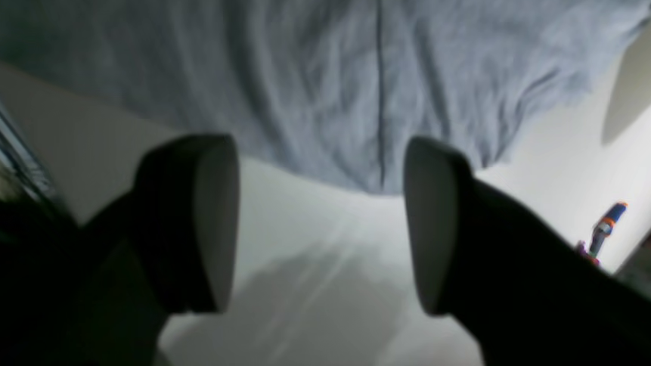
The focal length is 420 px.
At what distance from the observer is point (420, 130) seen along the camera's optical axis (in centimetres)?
28.1

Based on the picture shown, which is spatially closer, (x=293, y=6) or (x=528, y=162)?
(x=293, y=6)

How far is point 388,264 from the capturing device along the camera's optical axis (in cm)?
32.5

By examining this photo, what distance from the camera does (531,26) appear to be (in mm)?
326

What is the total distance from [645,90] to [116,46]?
2.378ft

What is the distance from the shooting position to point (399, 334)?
0.39m

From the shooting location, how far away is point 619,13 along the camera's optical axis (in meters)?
0.43

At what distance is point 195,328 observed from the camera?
0.22 meters

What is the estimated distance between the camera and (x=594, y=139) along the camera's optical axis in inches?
21.67

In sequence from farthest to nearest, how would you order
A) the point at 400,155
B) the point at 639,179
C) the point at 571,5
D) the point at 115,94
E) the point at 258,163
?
the point at 639,179 → the point at 571,5 → the point at 400,155 → the point at 258,163 → the point at 115,94

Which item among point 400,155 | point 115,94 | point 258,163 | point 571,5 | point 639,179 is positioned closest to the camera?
point 115,94

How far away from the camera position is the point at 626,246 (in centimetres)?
106.6

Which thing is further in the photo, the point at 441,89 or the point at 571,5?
the point at 571,5

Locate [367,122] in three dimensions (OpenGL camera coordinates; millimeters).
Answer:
(25, 35, -247)

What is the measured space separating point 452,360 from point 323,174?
0.41m

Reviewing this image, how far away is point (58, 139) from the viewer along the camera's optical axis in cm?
15.2

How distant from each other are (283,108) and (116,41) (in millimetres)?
80

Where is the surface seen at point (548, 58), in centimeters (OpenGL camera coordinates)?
(19.3, 10.7, -36.4)

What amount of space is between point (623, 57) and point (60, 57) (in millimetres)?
585

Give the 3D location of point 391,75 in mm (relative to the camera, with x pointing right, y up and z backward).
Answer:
(38, 62, -244)

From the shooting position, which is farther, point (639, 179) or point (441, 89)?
point (639, 179)

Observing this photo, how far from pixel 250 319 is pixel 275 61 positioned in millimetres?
152

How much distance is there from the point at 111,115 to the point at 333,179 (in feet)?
0.42
